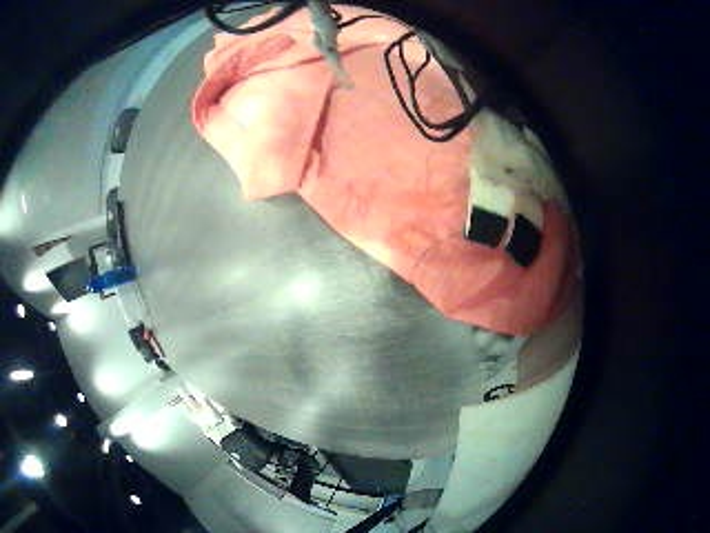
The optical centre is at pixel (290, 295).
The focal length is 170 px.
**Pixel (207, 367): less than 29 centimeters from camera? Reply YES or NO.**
NO.

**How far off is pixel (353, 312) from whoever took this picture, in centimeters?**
Around 12.7 centimeters.

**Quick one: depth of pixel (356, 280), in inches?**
Approximately 4.6 inches.

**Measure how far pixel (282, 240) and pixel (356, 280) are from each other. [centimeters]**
Close to 6.9 centimeters.

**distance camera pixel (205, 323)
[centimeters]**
About 27.6 centimeters.

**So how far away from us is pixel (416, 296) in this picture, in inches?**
Roughly 3.8 inches from the viewpoint.

